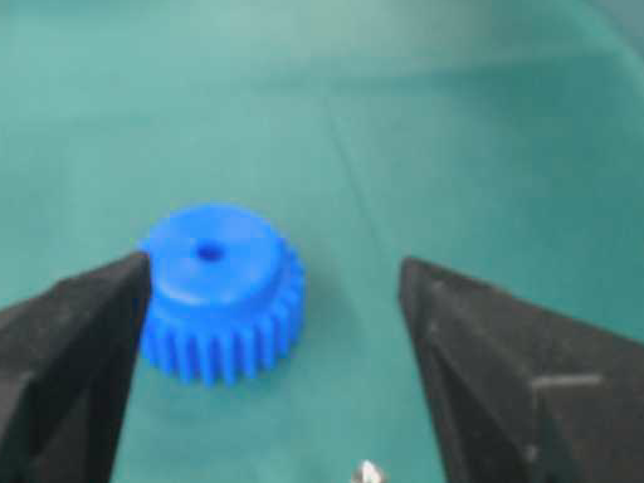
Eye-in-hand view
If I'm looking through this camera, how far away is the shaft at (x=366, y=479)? The camera is separated from the shaft at (x=366, y=479) by 26.9 centimetres.
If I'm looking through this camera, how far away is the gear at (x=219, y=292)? The camera is separated from the gear at (x=219, y=292) by 32.7 centimetres.
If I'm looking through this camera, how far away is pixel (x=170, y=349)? The camera is separated from pixel (x=170, y=349) by 33.5 centimetres.
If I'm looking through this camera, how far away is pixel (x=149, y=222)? The camera is separated from pixel (x=149, y=222) by 41.7 centimetres.
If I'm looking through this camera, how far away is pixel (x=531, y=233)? The camera is separated from pixel (x=531, y=233) by 42.1 centimetres.
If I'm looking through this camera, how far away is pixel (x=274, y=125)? The camera is separated from pixel (x=274, y=125) by 48.0 centimetres.
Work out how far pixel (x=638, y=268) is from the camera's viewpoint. In this image, the depth of pixel (x=638, y=268) is roughly 40.5 centimetres.
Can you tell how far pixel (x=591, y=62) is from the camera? The camera sees pixel (x=591, y=62) at a depth of 54.0 centimetres.
